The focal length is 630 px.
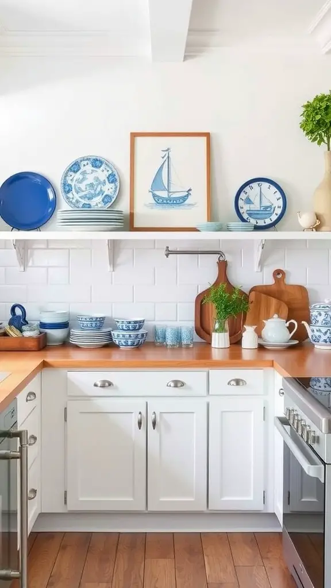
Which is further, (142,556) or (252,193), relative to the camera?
(252,193)

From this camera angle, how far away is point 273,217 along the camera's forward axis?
140 inches

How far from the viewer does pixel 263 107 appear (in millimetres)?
3559

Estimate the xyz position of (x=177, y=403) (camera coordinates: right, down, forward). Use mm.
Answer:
(57, 526, 3018)

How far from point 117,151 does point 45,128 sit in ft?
1.39

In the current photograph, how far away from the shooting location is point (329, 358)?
3.12 meters

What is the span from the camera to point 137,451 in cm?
300

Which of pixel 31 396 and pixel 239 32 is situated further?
pixel 239 32

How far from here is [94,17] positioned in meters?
3.16

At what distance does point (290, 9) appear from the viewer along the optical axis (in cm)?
305

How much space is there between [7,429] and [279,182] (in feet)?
7.01

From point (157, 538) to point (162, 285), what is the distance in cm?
137

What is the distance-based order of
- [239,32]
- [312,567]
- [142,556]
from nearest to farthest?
1. [312,567]
2. [142,556]
3. [239,32]

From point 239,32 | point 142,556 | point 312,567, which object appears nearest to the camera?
point 312,567

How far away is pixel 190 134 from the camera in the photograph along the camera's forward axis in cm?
354

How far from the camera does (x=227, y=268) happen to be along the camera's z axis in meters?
3.62

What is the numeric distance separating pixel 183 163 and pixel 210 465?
1658 millimetres

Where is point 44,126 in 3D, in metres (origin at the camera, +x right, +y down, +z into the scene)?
(-0.68, -0.95, 3.55)

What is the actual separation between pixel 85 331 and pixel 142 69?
1509 millimetres

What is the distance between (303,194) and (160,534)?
1989 millimetres

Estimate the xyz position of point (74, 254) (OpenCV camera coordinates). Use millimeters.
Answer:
(-520, -226, 3607)

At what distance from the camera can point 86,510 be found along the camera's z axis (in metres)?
3.02

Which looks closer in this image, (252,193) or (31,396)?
(31,396)
